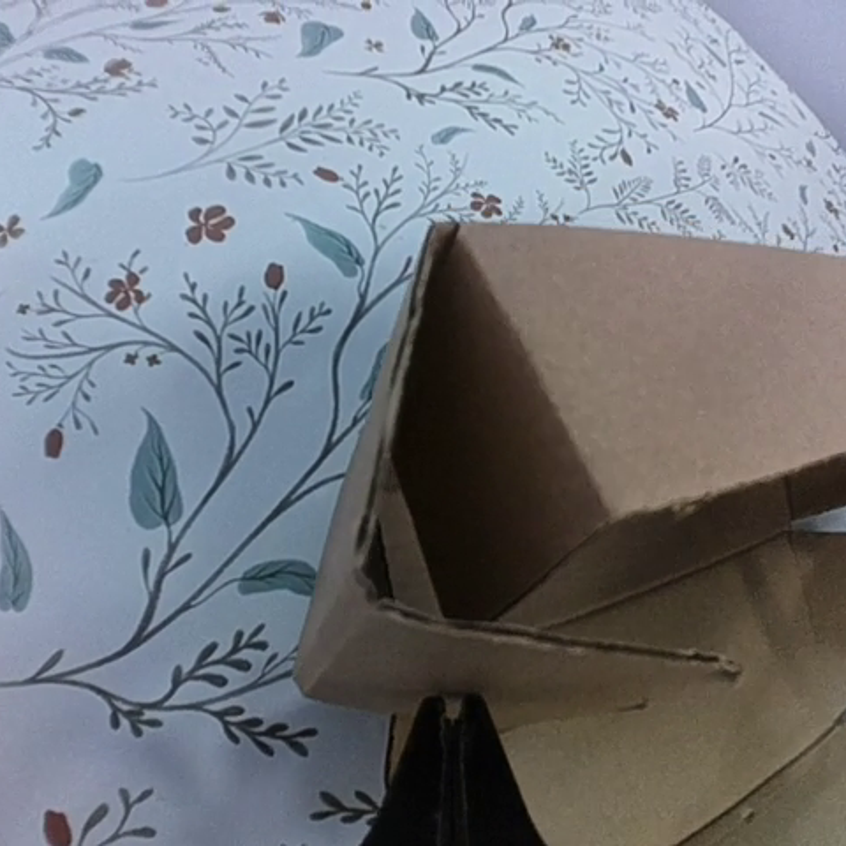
[request] tool tip to the box located at x=598, y=441, in tool frame
Give it in cm. Not visible? Then just say 'null'.
[reply] right 1.6, then up 5.7, then back 0.5
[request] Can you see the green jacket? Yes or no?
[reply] No
